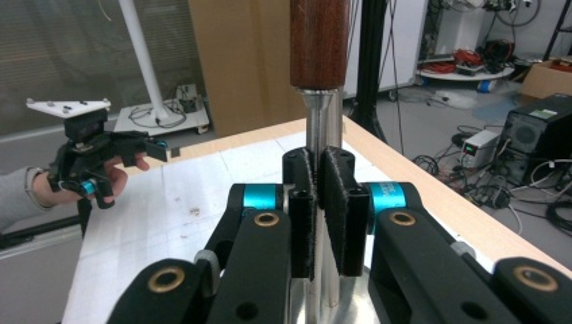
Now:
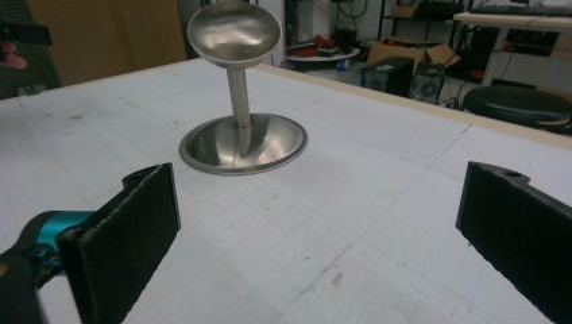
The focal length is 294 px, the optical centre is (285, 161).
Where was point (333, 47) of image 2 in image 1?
[478, 65]
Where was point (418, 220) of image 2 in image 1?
out of view
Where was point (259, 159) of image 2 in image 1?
out of view
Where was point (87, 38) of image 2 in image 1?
[229, 53]
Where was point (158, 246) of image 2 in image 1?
on the gripper
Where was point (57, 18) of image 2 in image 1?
[210, 37]
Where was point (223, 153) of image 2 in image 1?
out of view
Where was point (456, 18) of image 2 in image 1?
out of view
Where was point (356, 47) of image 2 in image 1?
[510, 65]
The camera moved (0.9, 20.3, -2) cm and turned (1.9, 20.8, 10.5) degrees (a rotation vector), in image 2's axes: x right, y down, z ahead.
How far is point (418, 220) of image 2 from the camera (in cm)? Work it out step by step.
Match in image 1: out of view, so can't triangulate
Depth ~ 22.1 cm
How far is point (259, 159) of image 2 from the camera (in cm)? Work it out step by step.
Match in image 1: out of view, so can't triangulate
Depth ~ 29.3 cm
